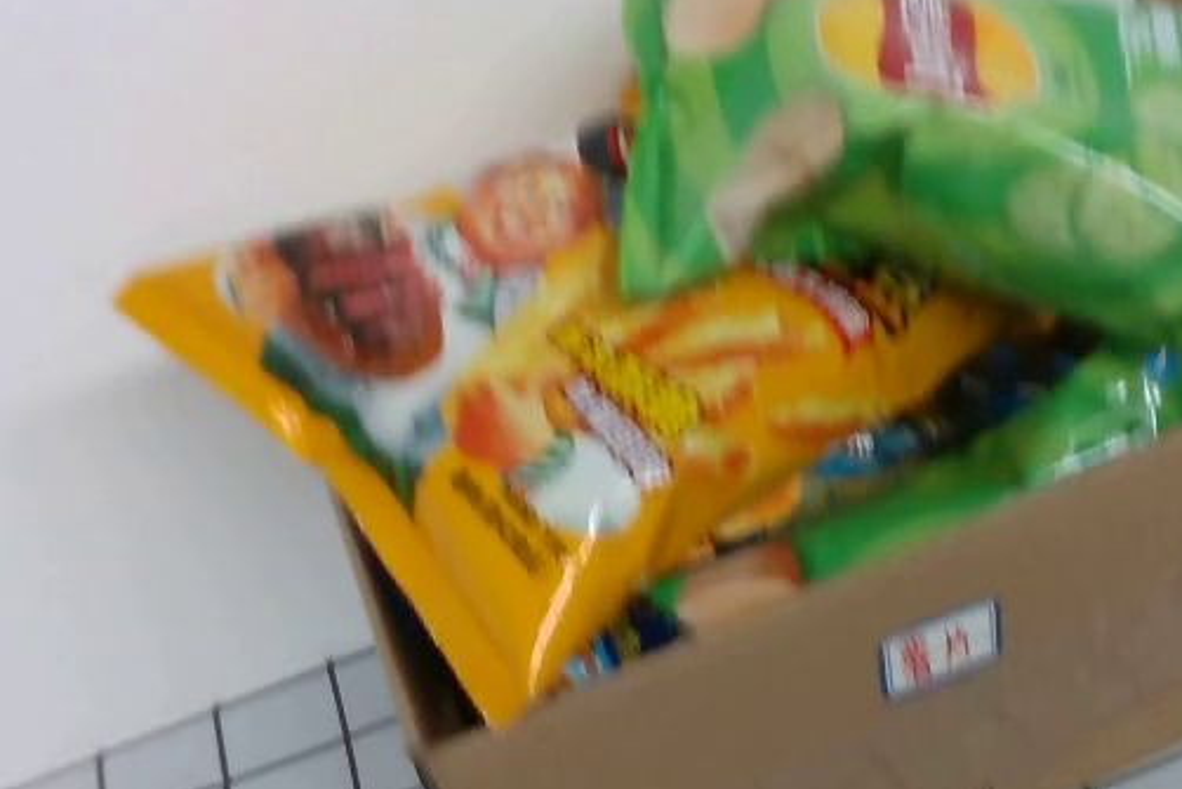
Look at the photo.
Considering only the image's vertical axis, the way the packet seen at column 1060, row 151 lies from the small white label seen at column 959, row 641 is up.
For it to be horizontally centred in the picture, the packet seen at column 1060, row 151 would have to travel to the left.
